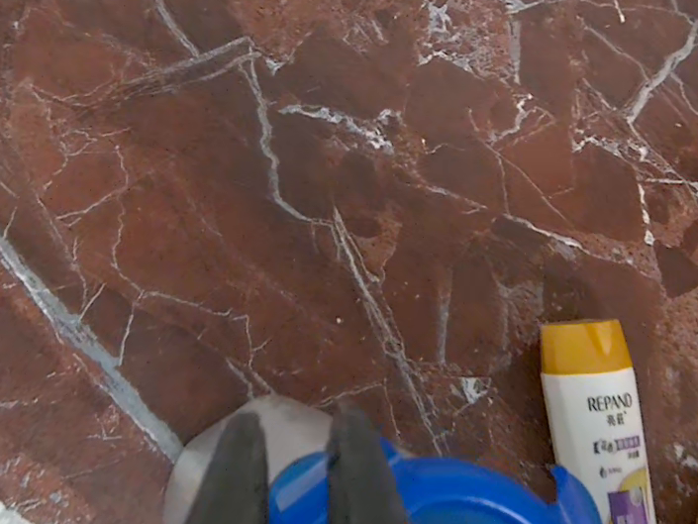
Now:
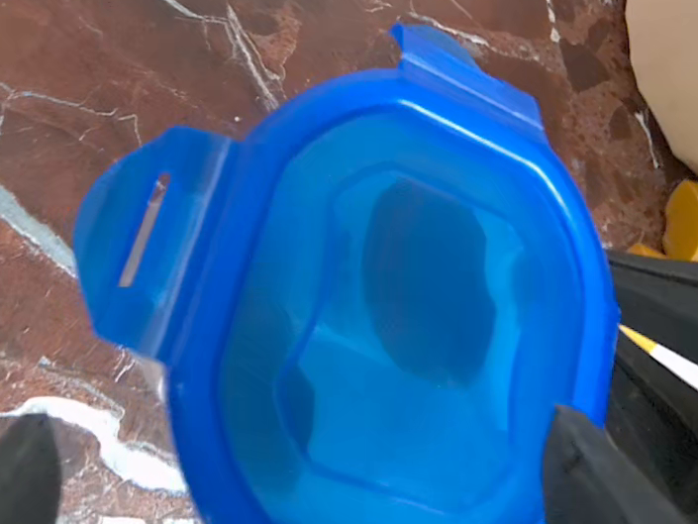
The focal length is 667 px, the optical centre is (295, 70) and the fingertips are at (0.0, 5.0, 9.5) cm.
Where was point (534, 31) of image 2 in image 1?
[627, 233]
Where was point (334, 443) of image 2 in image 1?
out of view
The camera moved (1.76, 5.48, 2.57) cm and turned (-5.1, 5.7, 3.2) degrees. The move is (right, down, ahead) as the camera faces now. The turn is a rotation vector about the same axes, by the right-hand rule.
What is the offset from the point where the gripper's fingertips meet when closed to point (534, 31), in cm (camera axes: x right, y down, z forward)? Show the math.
In image 1: (627, 233)
Lens distortion: small, but non-square pixels can throw off triangulation
Estimated depth ≈ 32.5 cm
Right of the camera = (x − centre x) × depth / focal length = (534 − 295) × 32.5 / 667 = 11.6 cm
Down from the camera = (y − centre y) × depth / focal length = (31 − 70) × 32.5 / 667 = -1.9 cm
From the fingertips = (right, down, depth) − fingertips = (11.6, -1.9, 32.5) − (0.0, 5.0, 9.5) = (11.6, -6.9, 23.0) cm
Between the fingers? no
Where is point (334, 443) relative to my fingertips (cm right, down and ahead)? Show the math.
In image 1: out of view, so can't triangulate
Estimated depth ≈ 11.2 cm
Right of the camera ≈ 0.7 cm
Down from the camera ≈ 5.9 cm
From the fingertips = (right, down, depth) − fingertips = (0.7, 5.9, 11.2) − (0.0, 5.0, 9.5) = (0.7, 0.9, 1.7) cm
Between the fingers? maybe
